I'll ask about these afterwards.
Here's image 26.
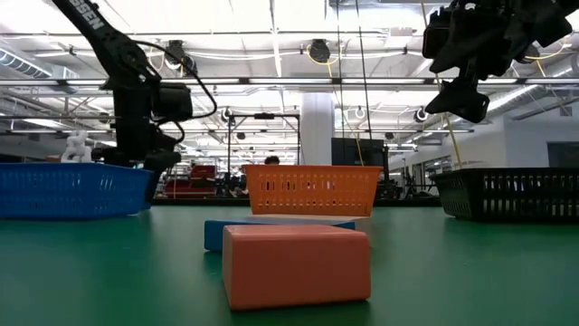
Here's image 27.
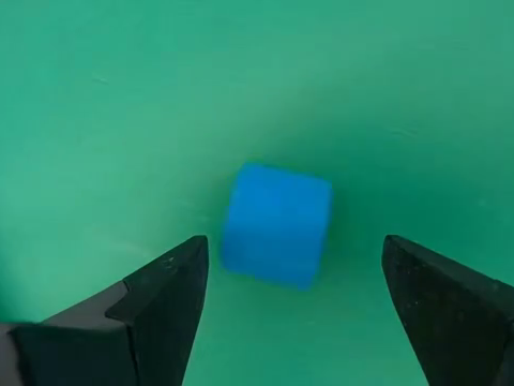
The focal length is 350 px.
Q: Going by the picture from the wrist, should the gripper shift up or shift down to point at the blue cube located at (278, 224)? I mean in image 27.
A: Up
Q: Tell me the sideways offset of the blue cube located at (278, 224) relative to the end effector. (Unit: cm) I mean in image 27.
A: Left by 0.6 cm
